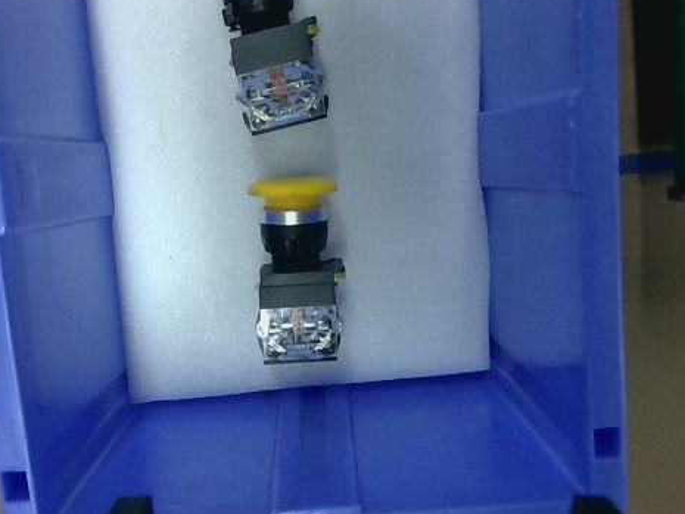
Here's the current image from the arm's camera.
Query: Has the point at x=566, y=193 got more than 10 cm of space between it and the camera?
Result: yes
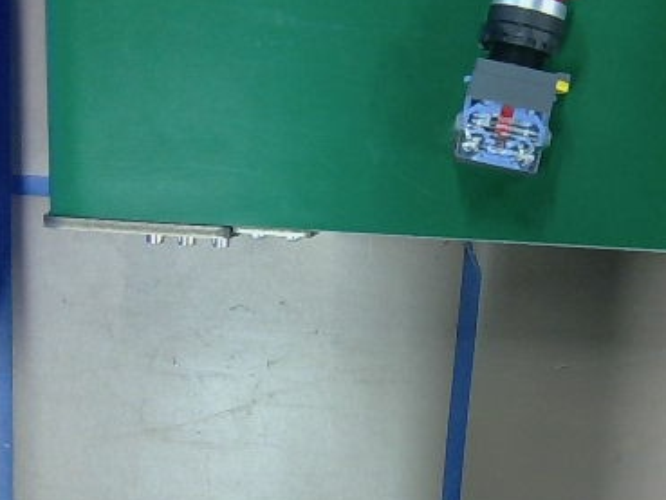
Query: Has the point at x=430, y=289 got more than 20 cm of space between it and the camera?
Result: yes
